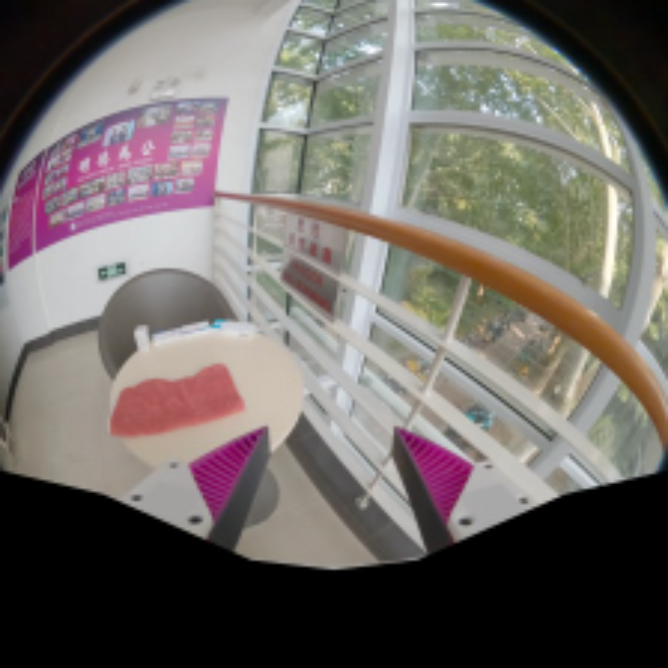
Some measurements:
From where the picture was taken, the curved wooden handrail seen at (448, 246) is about 43.3 cm away.
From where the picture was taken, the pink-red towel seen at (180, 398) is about 55.9 cm away.
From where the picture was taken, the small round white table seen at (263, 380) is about 70.8 cm away.
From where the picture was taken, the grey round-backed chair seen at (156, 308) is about 119.6 cm away.
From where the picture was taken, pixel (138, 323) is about 111.8 cm away.
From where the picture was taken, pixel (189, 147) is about 162.5 cm away.
